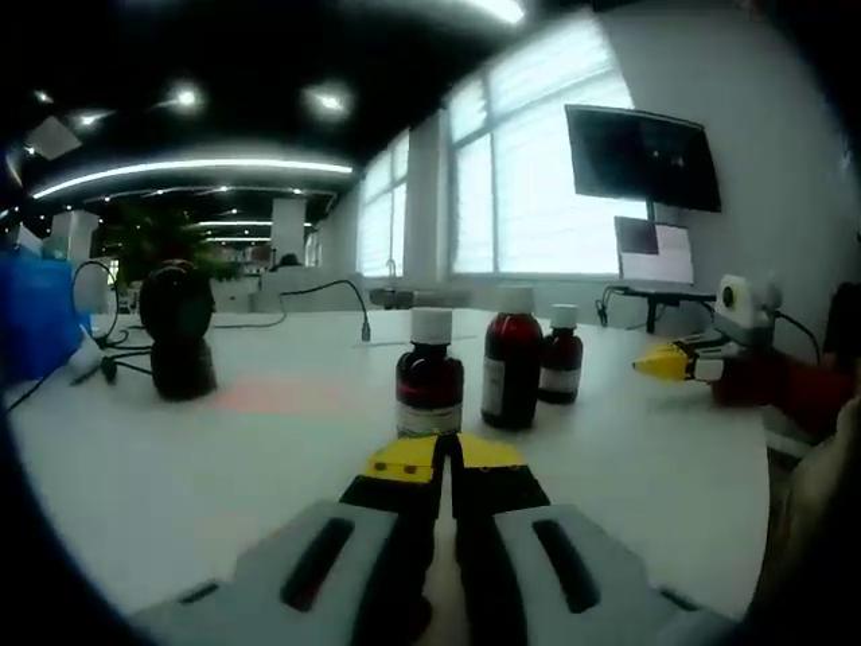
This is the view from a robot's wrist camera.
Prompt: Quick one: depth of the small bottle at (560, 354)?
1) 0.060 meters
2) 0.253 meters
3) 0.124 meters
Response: 2

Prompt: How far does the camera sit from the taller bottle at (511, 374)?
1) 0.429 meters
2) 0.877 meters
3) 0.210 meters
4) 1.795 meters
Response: 3

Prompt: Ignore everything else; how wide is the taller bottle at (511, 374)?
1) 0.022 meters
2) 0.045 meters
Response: 2

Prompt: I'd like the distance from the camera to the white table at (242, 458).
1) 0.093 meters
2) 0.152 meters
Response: 2

